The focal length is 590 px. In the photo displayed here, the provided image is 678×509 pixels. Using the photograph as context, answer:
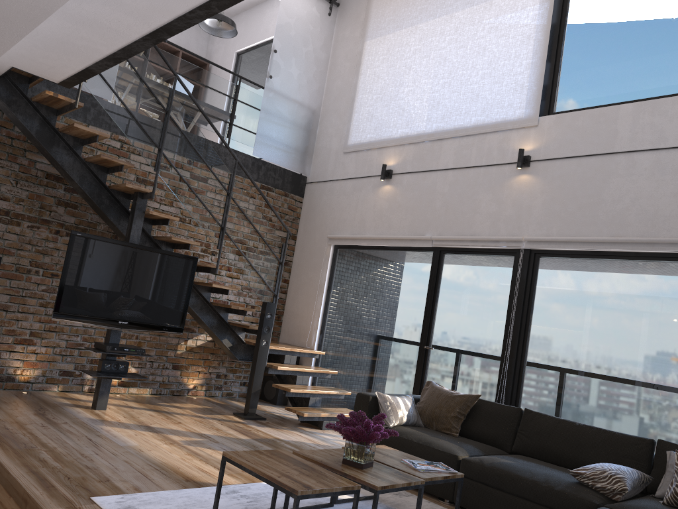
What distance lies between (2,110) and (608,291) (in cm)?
532

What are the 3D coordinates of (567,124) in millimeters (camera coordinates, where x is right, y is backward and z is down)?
(2046, -5267, -1242)

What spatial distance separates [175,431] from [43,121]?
2.93 metres

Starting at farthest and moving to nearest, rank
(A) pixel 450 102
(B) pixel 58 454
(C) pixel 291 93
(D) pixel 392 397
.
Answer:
(C) pixel 291 93 → (A) pixel 450 102 → (D) pixel 392 397 → (B) pixel 58 454

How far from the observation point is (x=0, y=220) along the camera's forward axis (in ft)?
17.6

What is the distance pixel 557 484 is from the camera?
3606 mm

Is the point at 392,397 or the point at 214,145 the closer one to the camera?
the point at 392,397

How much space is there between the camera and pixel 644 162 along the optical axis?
15.5 feet

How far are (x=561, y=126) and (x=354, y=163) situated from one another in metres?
2.64

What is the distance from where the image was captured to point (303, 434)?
18.6 ft

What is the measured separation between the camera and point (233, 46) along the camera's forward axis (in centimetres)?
996

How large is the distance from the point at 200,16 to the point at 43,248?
11.1 ft

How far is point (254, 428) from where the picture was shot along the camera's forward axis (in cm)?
557

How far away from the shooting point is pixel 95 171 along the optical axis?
17.7 ft

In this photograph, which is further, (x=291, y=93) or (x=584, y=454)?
(x=291, y=93)

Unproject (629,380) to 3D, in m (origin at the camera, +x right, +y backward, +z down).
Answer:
(2.27, -4.58, 0.91)

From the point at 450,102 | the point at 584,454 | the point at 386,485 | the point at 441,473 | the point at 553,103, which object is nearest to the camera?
the point at 386,485

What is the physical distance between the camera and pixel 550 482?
3.63 meters

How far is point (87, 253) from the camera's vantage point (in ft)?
16.4

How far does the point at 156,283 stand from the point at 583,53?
4.44 meters

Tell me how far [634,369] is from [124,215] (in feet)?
15.4

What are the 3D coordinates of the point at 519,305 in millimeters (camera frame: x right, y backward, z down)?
(1631, -5308, 382)

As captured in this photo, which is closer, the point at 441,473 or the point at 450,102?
the point at 441,473
